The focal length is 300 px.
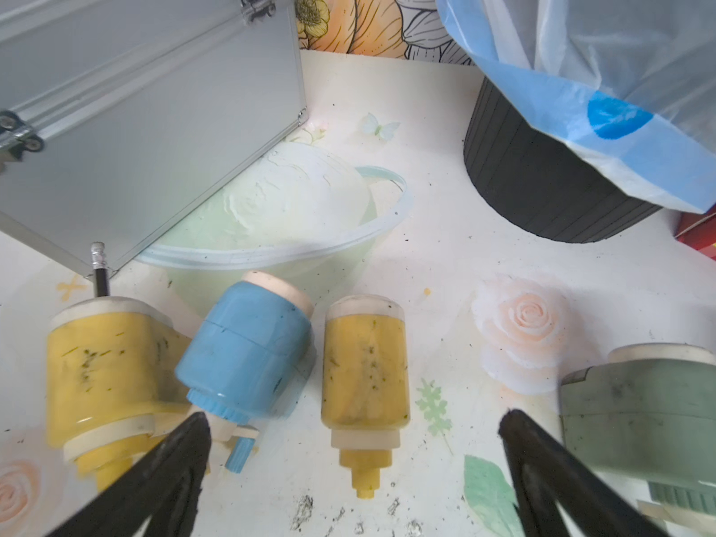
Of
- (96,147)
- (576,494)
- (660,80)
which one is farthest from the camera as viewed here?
(96,147)

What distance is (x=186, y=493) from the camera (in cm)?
8.6

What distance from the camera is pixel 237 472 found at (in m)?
0.189

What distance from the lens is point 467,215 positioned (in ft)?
0.969

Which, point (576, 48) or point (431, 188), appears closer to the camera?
point (576, 48)

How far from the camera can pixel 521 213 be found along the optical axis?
27.6 cm

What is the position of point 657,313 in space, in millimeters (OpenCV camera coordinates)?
(258, 36, 259)

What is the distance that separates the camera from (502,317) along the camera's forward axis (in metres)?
0.253

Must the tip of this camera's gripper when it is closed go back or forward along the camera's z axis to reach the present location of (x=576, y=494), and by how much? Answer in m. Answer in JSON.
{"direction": "back", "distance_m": 0.030}

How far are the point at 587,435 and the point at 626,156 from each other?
16.0cm

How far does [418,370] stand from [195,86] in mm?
260

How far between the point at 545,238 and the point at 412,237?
0.423 feet

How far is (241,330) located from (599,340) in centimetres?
27.5

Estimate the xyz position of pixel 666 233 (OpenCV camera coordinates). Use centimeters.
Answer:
(30.4, -3.2, 29.3)

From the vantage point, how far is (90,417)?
14.0 cm

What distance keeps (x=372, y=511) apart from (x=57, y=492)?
0.655 feet

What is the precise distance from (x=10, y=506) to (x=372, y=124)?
0.406 meters

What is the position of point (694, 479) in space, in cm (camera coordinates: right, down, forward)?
(15.5, 9.0, 14.0)

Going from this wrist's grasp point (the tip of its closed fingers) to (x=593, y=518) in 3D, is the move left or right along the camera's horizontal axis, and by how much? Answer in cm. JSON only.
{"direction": "right", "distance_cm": 4.7}

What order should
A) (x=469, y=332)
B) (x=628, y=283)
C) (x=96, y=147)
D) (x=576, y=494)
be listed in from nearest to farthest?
1. (x=576, y=494)
2. (x=96, y=147)
3. (x=469, y=332)
4. (x=628, y=283)

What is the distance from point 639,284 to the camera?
0.270 meters

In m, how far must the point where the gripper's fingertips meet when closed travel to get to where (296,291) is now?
0.095

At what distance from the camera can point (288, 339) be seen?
16.5 cm

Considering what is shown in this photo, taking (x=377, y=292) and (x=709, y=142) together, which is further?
(x=377, y=292)

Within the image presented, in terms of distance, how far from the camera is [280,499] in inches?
7.79

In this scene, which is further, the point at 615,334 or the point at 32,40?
the point at 615,334

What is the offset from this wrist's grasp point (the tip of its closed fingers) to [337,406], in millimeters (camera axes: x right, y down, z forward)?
(-11, 14, 50)
